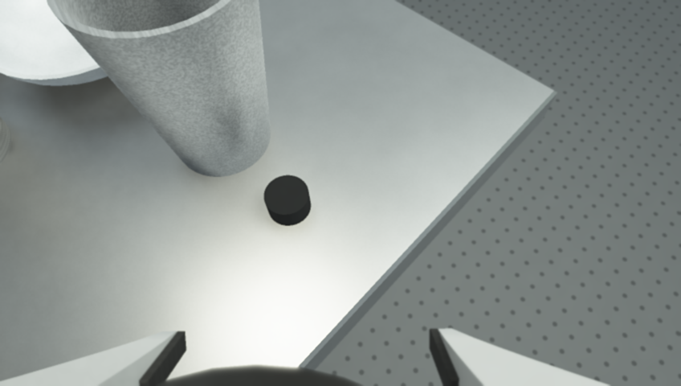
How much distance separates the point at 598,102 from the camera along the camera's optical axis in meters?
1.419

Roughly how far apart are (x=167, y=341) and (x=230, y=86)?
11.0cm

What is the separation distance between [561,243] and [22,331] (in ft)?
4.033

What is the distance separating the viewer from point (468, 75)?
0.893ft

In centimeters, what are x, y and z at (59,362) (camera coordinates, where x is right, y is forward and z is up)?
(-12.3, 19.7, -7.4)

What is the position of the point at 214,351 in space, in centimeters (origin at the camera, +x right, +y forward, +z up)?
(-5.6, 19.7, -7.0)

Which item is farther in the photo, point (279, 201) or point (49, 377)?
point (279, 201)

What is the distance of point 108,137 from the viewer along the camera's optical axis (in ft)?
0.845

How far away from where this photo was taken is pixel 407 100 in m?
0.264

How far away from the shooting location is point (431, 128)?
254mm

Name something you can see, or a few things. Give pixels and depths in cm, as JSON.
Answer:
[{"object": "cap", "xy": [287, 200], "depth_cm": 21.9}, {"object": "cup", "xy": [184, 71], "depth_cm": 16.4}, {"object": "bowl", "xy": [41, 47], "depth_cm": 28.9}]

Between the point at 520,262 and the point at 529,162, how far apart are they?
1.046 ft

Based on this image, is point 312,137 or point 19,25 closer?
point 312,137

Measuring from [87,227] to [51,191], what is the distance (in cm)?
3.4

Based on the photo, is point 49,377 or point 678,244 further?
point 678,244

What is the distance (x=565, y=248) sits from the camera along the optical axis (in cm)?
118.3

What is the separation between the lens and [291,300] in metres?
0.208

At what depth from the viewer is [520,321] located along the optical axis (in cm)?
109.5
